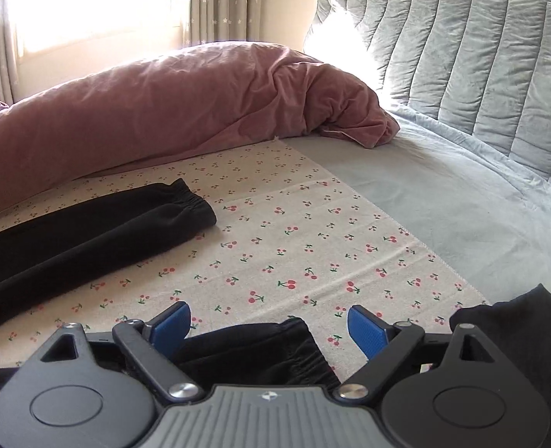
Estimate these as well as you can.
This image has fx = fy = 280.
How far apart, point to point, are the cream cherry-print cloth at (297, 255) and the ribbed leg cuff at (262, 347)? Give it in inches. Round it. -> It comes to 5 in.
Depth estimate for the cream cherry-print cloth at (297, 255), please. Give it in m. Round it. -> 0.30 m, roughly.
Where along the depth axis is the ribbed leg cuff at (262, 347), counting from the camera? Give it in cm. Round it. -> 18 cm or so.
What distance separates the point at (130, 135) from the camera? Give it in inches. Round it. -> Somewhere near 17 in.
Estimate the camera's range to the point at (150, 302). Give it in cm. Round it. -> I'd estimate 24 cm.
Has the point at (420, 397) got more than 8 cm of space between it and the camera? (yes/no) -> no
